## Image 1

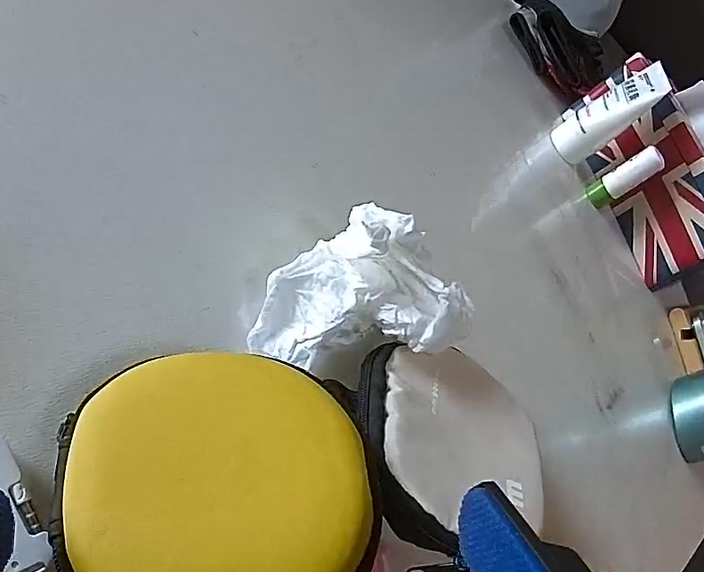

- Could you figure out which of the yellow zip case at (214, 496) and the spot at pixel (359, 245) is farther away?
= spot at pixel (359, 245)
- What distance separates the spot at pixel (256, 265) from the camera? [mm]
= 189
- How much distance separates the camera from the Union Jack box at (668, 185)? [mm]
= 375
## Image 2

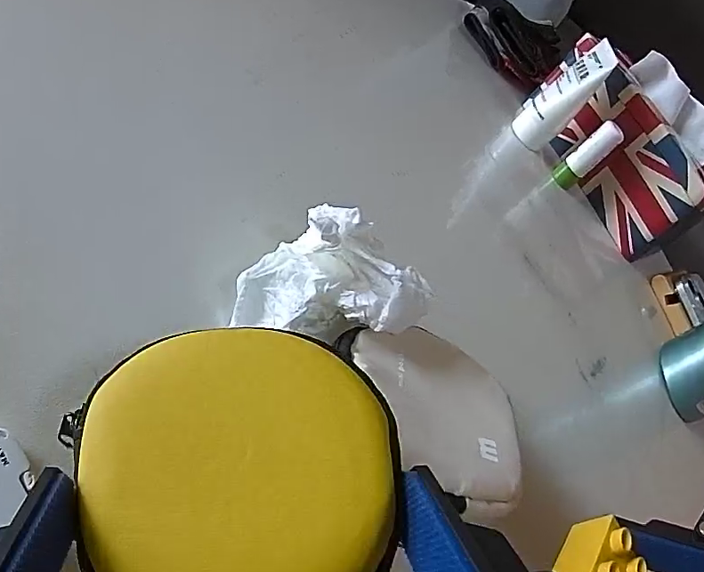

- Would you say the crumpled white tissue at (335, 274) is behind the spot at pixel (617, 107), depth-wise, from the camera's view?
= no
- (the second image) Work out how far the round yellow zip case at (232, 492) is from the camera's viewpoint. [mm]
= 102
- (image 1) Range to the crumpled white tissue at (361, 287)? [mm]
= 173
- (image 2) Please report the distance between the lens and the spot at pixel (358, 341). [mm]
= 195
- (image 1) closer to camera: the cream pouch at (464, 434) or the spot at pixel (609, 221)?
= cream pouch at (464, 434)
